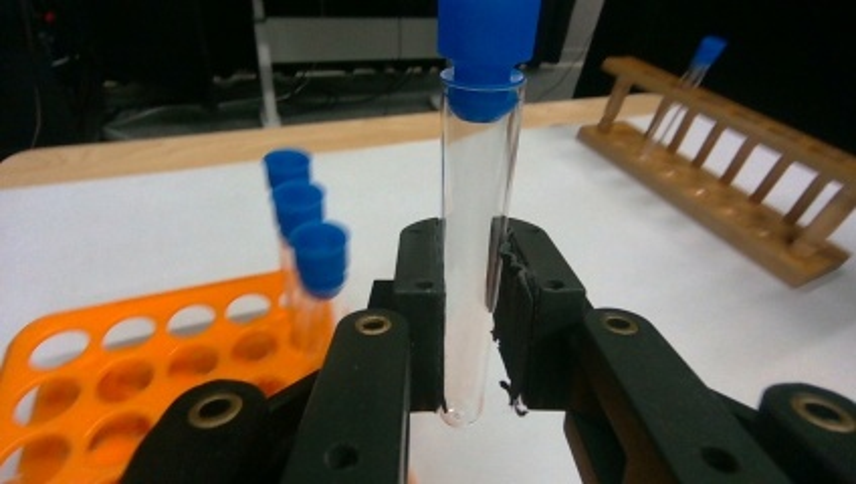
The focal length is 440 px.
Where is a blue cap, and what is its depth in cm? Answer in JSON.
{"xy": [319, 236], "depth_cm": 12.6}
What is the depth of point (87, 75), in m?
1.543
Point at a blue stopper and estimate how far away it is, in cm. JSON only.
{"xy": [287, 162], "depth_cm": 15.2}
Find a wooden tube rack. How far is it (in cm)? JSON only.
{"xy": [792, 249], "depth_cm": 32.4}
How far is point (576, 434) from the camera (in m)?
0.075
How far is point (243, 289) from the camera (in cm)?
19.8
